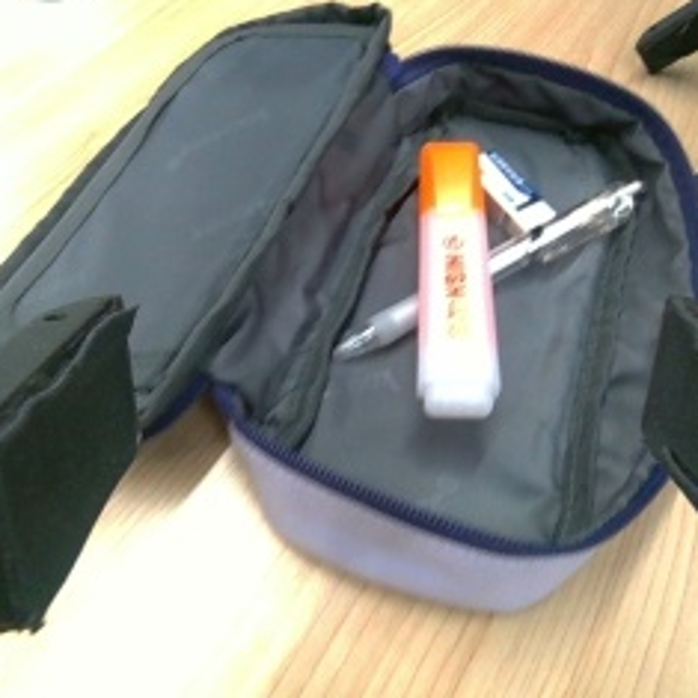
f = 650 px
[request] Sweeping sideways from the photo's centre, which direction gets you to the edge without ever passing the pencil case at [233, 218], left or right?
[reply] Right.
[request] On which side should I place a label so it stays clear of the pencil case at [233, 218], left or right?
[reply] Right.
